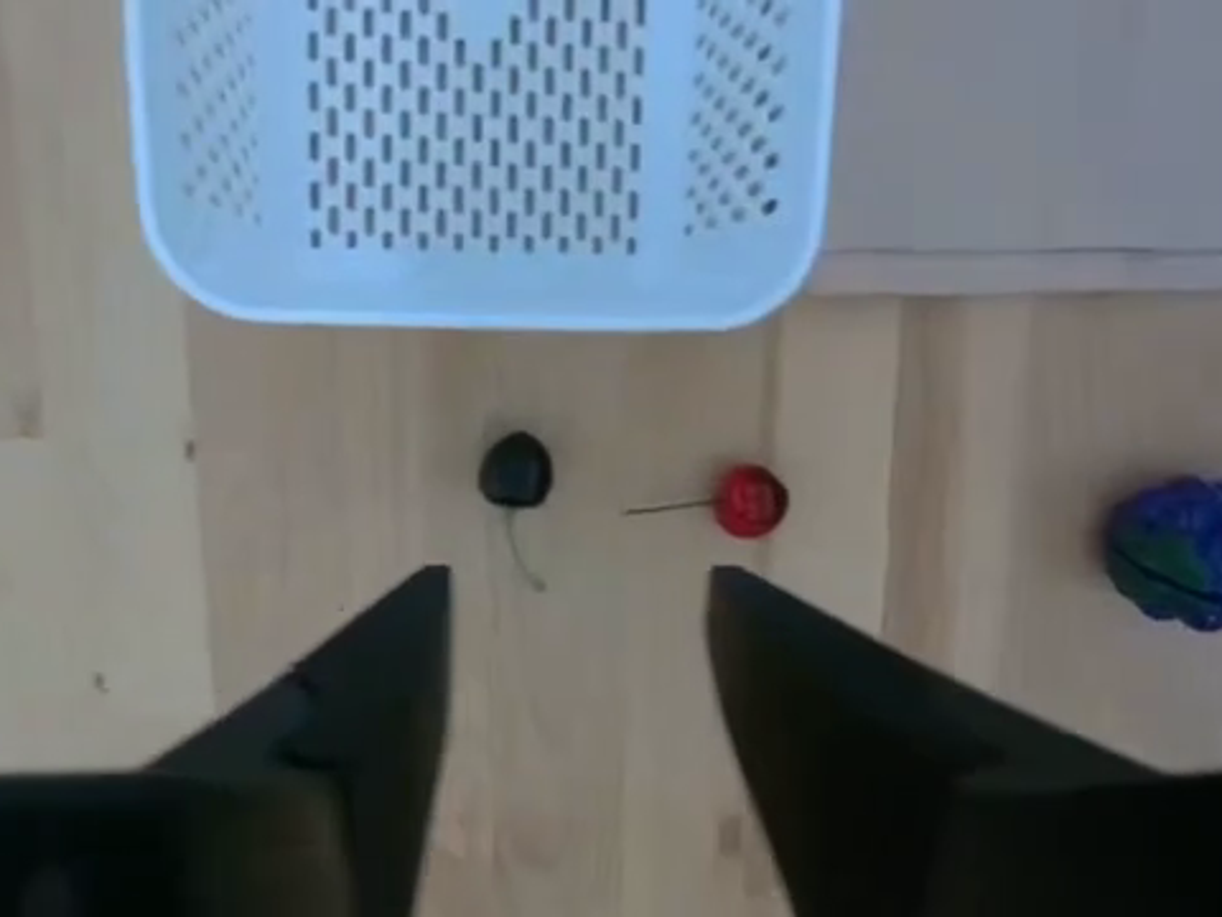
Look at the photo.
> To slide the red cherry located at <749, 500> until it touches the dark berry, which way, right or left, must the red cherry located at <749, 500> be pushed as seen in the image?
left
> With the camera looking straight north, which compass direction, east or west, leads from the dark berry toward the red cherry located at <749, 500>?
east
